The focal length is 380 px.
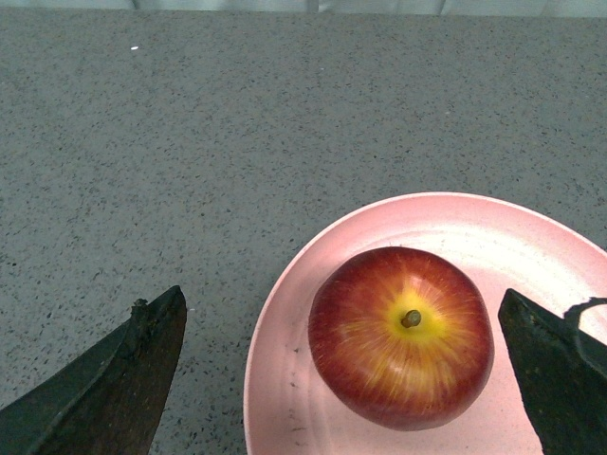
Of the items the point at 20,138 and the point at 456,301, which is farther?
the point at 20,138

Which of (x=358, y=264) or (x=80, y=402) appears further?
(x=358, y=264)

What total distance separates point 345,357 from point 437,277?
48 mm

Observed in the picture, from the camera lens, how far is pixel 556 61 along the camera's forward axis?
1.160 ft

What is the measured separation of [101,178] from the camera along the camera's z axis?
0.922 feet

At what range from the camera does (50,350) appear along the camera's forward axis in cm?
21.4

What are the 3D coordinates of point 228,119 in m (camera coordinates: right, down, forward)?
(-0.061, -0.095, 0.313)

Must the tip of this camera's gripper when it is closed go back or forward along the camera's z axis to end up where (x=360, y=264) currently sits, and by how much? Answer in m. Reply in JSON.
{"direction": "forward", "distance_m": 0.055}

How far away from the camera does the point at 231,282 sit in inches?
9.26

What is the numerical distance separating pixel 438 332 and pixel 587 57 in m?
0.371

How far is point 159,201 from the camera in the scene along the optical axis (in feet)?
0.883

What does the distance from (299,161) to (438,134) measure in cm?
11.5

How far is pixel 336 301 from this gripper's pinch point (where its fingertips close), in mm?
50

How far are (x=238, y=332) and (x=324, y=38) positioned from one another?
30.1cm

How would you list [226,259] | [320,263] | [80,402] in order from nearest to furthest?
[80,402], [320,263], [226,259]

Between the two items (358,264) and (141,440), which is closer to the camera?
(141,440)

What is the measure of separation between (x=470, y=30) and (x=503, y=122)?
0.435ft

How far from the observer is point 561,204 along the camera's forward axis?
0.265 meters

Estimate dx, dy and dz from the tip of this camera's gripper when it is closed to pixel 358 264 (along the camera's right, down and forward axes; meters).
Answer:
(0.013, -0.006, 0.056)

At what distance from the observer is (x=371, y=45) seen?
36.7cm

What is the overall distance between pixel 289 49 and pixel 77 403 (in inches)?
14.43

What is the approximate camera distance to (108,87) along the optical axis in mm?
337

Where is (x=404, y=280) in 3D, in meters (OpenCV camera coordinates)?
(0.040, 0.018, 0.150)

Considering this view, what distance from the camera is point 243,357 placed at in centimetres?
21.2

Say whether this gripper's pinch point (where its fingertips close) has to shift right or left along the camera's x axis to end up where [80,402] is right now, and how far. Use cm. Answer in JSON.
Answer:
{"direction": "left", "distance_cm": 4.7}

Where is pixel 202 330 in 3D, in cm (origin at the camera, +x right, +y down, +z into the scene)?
(-5.8, 5.6, 22.0)

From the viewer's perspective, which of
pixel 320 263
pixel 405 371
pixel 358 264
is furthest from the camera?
pixel 320 263
